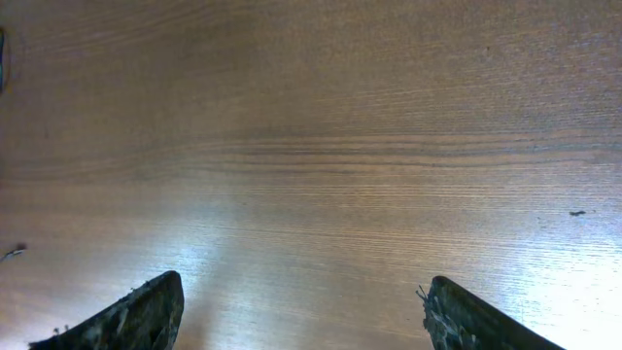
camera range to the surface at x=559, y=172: 25 cm
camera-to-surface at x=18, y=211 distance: 54 cm
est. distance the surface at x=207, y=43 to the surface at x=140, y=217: 25 cm
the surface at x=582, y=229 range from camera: 26 cm
